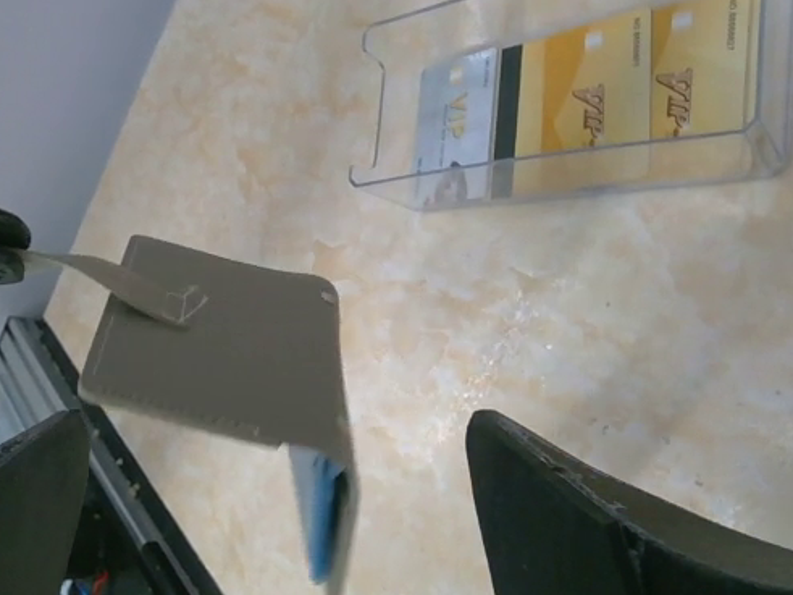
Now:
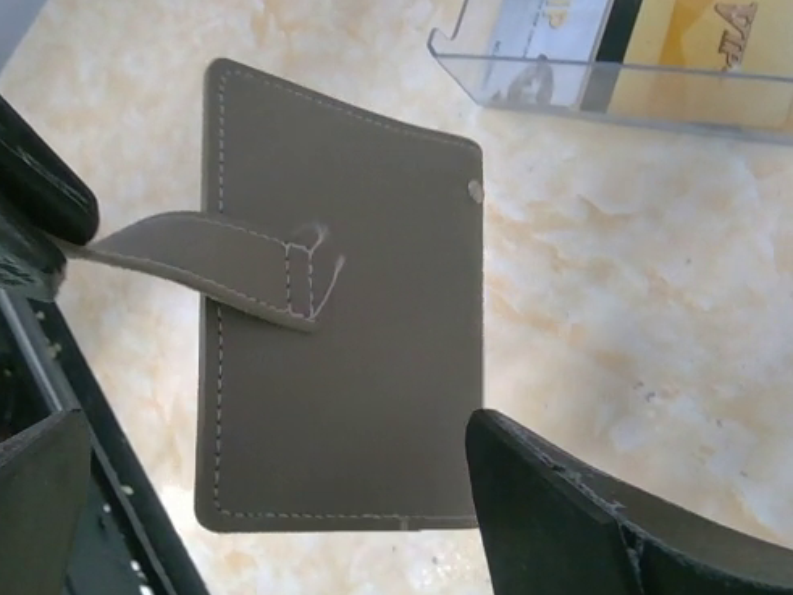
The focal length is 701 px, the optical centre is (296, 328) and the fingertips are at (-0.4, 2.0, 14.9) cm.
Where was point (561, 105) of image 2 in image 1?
[476, 198]
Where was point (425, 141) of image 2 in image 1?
[281, 277]
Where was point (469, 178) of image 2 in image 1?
[324, 290]
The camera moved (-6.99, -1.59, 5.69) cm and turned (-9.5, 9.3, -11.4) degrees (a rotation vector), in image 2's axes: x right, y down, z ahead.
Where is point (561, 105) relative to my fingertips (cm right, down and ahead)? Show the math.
In image 1: (476, 198)
Lens distortion: small
Without the rotation = (476, 198) rotated by (9.5, -9.3, 11.4) degrees = (398, 108)
Disparity in x = 398 - 561 = -163 px
Pixels from centre = 398 - 296 = 102 px
Depth = (focal length * move right - pixels from centre * move ahead) / disparity = (701 * (-6.99) - 102 * 5.69) / (-163) = (-4899.99 - 580.38) / (-163) = -5480.37 / (-163) = 33.6 cm
Right of the camera = (x - centre x) * depth / focal length = (561 - 296) * 33.6 / 701 = 12.7 cm
Down from the camera = (y - centre y) * depth / focal length = (105 - 328) * 33.6 / 701 = -10.7 cm
Offset = (right, down, depth) - fingertips = (12.7, -10.7, 33.6) - (-0.4, 2.0, 14.9) = (13.1, -12.7, 18.7) cm
Between the fingers? no
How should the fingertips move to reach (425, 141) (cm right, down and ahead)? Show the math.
In image 1: (281, 277)
Lens distortion: small
Without the rotation = (281, 277) rotated by (9.5, -9.3, 11.4) degrees = (187, 143)
Disparity in x = 187 - 425 = -238 px
Pixels from centre = 187 - 296 = -109 px
Depth = (focal length * move right - pixels from centre * move ahead) / disparity = (701 * (-6.99) - (-109) * 5.69) / (-238) = (-4899.99 - (-620.21)) / (-238) = -4279.78 / (-238) = 18.0 cm
Right of the camera = (x - centre x) * depth / focal length = (425 - 296) * 18.0 / 701 = 3.3 cm
Down from the camera = (y - centre y) * depth / focal length = (141 - 328) * 18.0 / 701 = -4.8 cm
Offset = (right, down, depth) - fingertips = (3.3, -4.8, 18.0) - (-0.4, 2.0, 14.9) = (3.7, -6.8, 3.1) cm
Between the fingers? no
